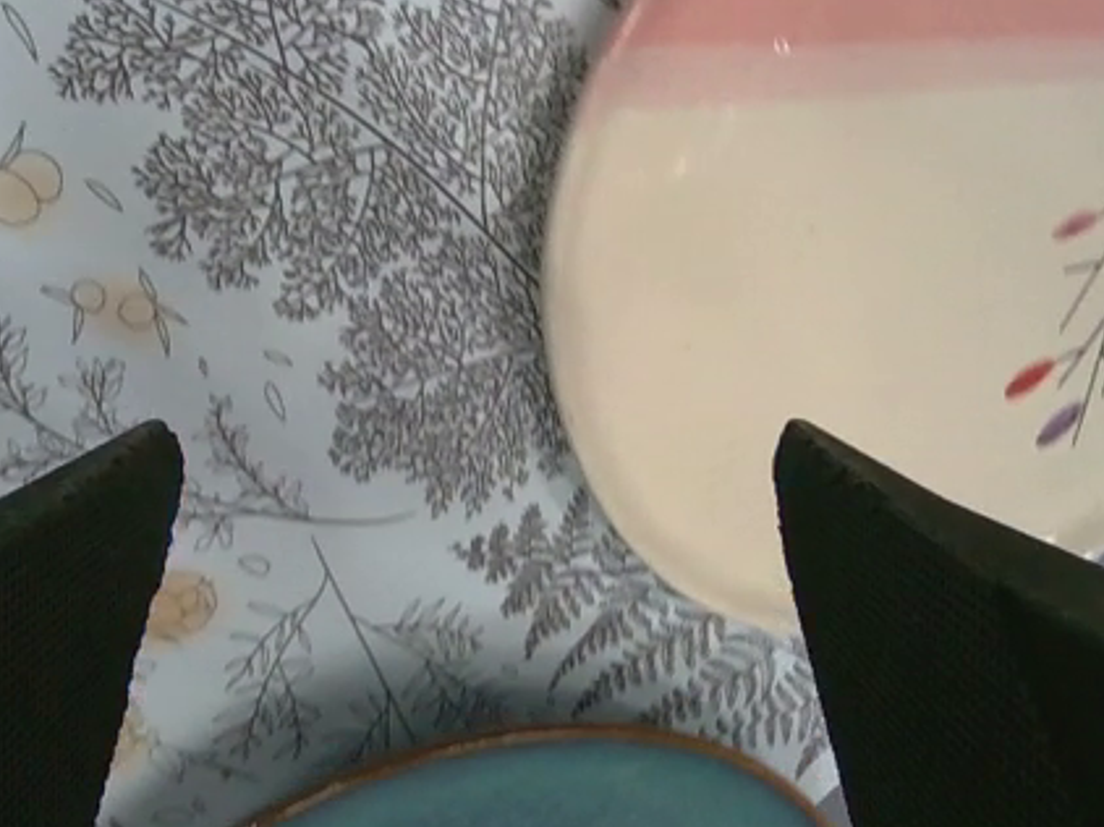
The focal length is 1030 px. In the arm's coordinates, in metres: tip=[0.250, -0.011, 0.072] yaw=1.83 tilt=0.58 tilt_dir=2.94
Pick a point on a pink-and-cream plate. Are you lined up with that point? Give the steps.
Pink-and-cream plate: pixel (937, 174)
Spot straight below the gripper: (387, 299)
Offset right in the picture ≈ 0.125 m
Offset up in the picture ≈ 0.020 m
Picture right, in the arm's axes = (cos(yaw), sin(yaw)) = (cos(1.83), sin(1.83)) = (-0.256, 0.967)
Picture up, in the arm's axes = (-sin(yaw), cos(yaw)) = (-0.967, -0.256)
Move = offset right · picture right + offset up · picture up = 0.125 · (-0.256, 0.967) + 0.020 · (-0.967, -0.256) = (-0.051, 0.116) m
Goal = tip + move = (0.250, -0.011) + (-0.051, 0.116) = (0.199, 0.105) m
Distance to move = √((-0.051)² + 0.116²) = 0.127 m
Lined up (within 0.02 m)? 0.127 ≥ 0.02, so no
